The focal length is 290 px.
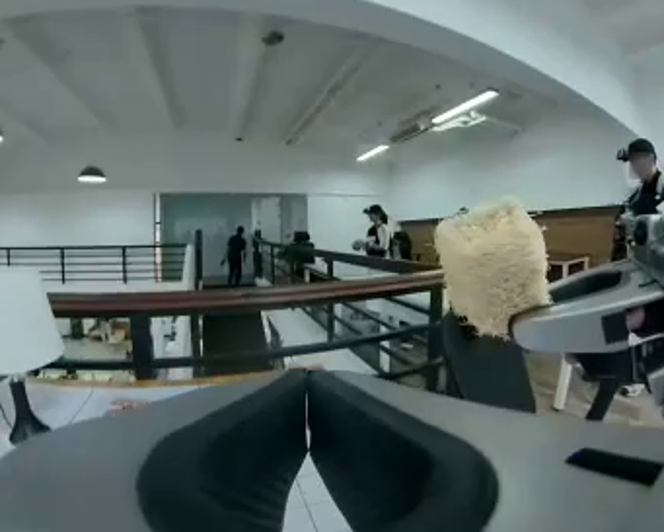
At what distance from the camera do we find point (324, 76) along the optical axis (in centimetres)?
388.8

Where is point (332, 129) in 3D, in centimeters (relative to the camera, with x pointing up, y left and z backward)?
(287.2, -3.2, -579.7)

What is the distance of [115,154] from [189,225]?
2.21 metres

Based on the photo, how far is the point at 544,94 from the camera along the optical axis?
1.79 meters

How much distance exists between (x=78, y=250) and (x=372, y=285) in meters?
6.54

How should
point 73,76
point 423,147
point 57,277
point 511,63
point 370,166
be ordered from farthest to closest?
point 370,166 > point 423,147 > point 57,277 > point 73,76 > point 511,63

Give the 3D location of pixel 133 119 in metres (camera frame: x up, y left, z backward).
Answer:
(2.835, 3.932, -4.628)

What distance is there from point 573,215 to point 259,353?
5029mm

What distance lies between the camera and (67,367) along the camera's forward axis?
76.7cm

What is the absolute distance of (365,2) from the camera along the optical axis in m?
0.98

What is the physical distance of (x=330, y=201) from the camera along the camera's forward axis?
6.50 meters

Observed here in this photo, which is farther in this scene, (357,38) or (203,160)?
(203,160)

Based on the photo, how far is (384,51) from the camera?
321.1 centimetres

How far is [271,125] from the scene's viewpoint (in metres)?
5.62

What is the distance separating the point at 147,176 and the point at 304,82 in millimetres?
3837

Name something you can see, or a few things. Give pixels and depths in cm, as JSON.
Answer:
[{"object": "scrubber", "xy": [493, 267], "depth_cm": 19.0}]

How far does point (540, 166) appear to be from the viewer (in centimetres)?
426.5

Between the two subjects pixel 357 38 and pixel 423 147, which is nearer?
pixel 357 38
